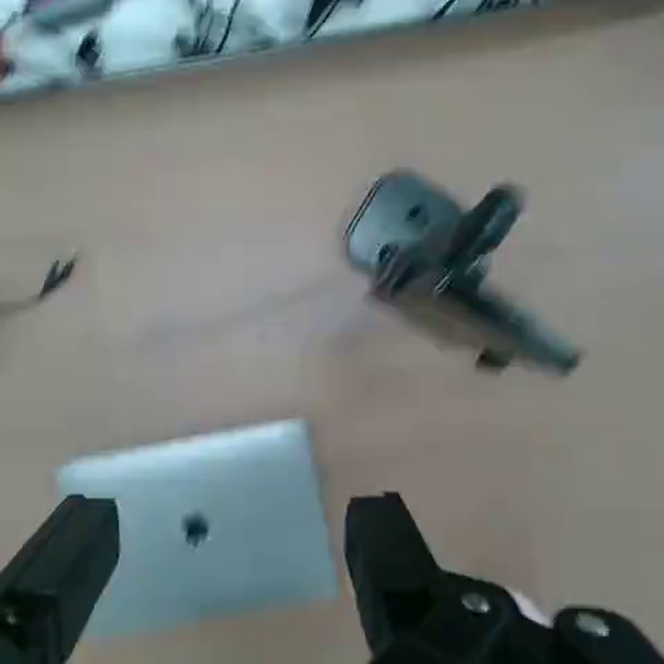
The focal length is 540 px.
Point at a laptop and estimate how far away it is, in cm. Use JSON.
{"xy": [220, 512], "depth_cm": 62.8}
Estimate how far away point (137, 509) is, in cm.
63.0
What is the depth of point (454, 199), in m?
0.629
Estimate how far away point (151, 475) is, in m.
0.629
